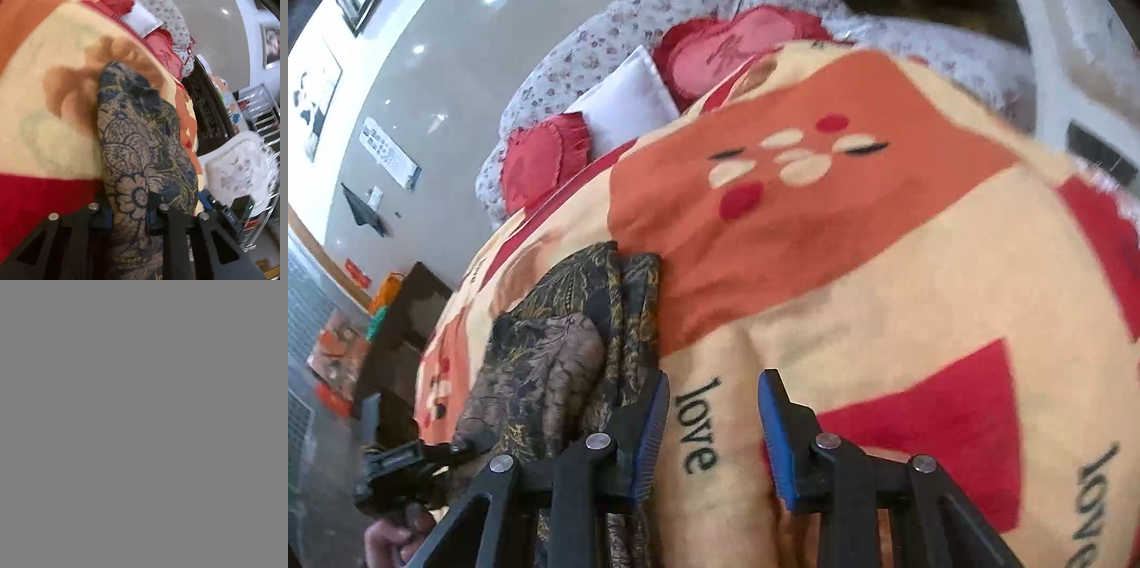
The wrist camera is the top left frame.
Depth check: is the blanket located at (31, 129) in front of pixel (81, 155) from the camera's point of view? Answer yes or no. yes
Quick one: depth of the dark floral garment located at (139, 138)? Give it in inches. around 4.4 inches
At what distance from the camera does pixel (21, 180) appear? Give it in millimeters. around 58 millimeters
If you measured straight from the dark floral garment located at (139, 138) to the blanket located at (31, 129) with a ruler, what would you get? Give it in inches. around 3.5 inches
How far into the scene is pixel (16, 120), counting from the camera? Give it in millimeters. around 64 millimeters
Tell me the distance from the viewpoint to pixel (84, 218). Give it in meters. around 0.063 meters
